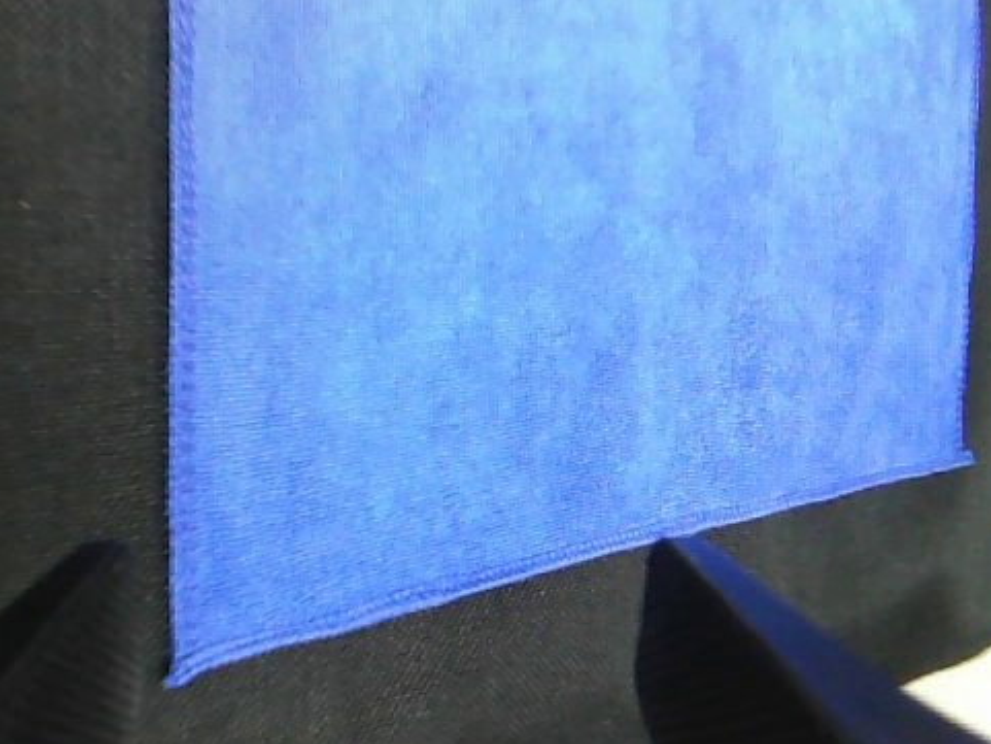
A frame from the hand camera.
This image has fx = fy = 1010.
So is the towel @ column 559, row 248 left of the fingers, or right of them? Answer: Right
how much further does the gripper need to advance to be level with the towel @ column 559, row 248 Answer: 166 mm
